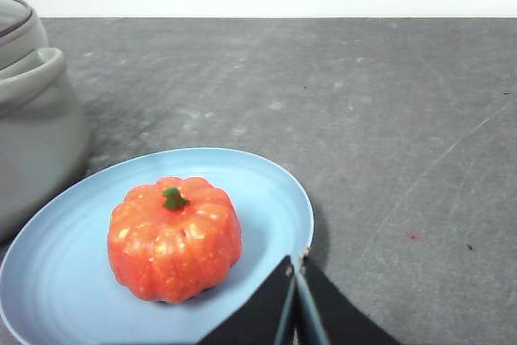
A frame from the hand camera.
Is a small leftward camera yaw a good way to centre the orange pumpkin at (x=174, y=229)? Yes.
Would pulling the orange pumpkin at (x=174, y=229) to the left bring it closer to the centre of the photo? No.
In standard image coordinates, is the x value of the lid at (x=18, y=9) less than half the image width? Yes.
